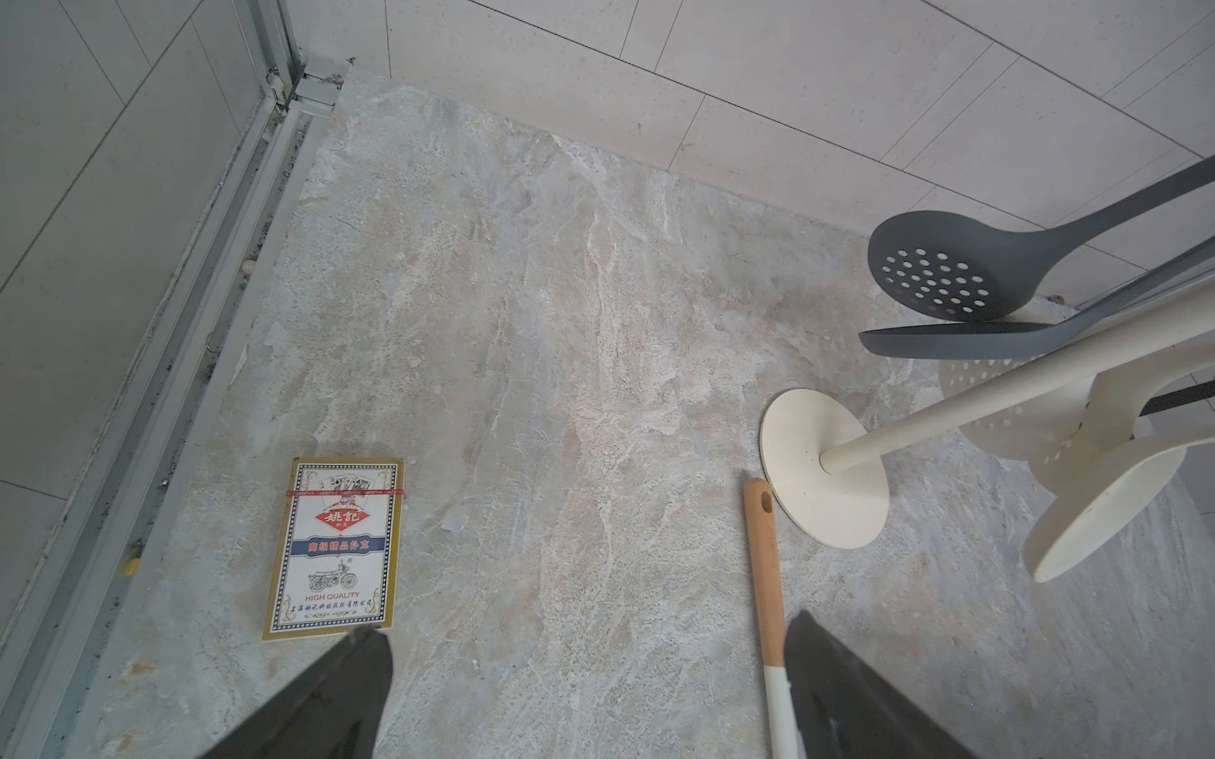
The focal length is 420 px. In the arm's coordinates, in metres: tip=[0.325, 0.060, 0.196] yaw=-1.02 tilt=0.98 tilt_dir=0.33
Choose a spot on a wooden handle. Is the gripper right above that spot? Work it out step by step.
Wooden handle: at (757, 491)
Where the gripper would land: (492, 634)
Offset right in the image ≈ 0.192 m
Offset up in the image ≈ 0.091 m
Image right, in the arm's axes = (cos(yaw), sin(yaw)) = (cos(-1.02), sin(-1.02)) = (0.523, -0.852)
Image up, in the arm's axes = (-sin(yaw), cos(yaw)) = (0.852, 0.523)
Move = offset right * image right + offset up * image up = 0.192 * (0.523, -0.852) + 0.091 * (0.852, 0.523) = (0.178, -0.116) m
Target = tip + move = (0.325, 0.060) + (0.178, -0.116) = (0.503, -0.056) m
Distance to move = sqrt(0.178^2 + (-0.116)^2) = 0.212 m
Lined up (within 0.02 m)? 0.212 >= 0.02, so no
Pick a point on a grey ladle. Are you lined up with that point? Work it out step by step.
Grey ladle: at (959, 270)
Where the gripper would land: (492, 634)
Offset right in the image ≈ 0.260 m
Offset up in the image ≈ 0.196 m
Image right, in the arm's axes = (cos(yaw), sin(yaw)) = (cos(-1.02), sin(-1.02)) = (0.523, -0.852)
Image up, in the arm's axes = (-sin(yaw), cos(yaw)) = (0.852, 0.523)
Move = offset right * image right + offset up * image up = 0.260 * (0.523, -0.852) + 0.196 * (0.852, 0.523) = (0.303, -0.119) m
Target = tip + move = (0.325, 0.060) + (0.303, -0.119) = (0.628, -0.059) m
Distance to move = sqrt(0.303^2 + (-0.119)^2) = 0.326 m
Lined up (within 0.02 m)? 0.326 >= 0.02, so no
